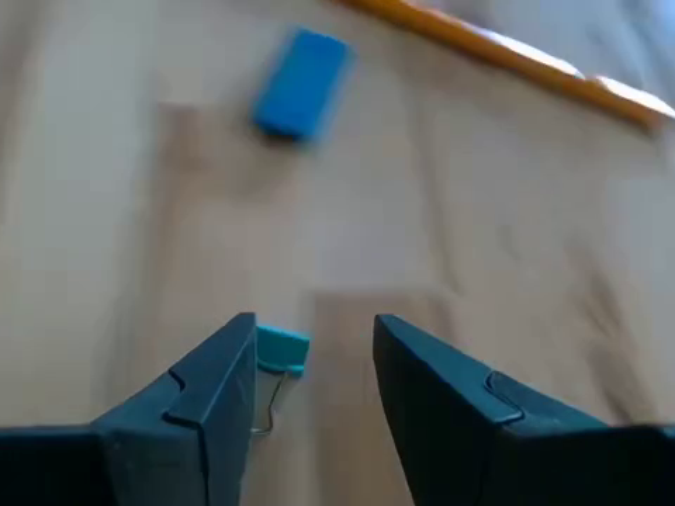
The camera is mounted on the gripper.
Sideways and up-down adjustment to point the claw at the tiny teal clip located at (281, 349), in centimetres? left: 1.0, then down: 0.5
